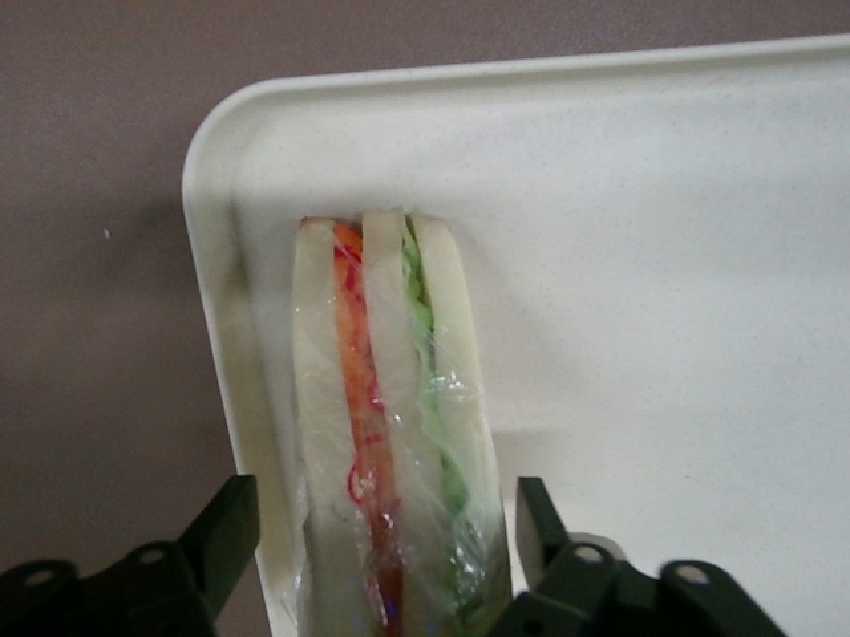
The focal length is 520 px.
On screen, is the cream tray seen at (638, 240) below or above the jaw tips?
In the camera image, the cream tray seen at (638, 240) is above the jaw tips.
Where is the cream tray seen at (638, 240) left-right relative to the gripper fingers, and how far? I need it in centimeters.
8 centimeters to the right, approximately.
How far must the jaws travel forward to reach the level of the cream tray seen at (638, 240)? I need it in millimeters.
16 millimeters ahead.
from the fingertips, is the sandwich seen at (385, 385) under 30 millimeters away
No.
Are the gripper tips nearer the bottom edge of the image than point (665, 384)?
Yes.
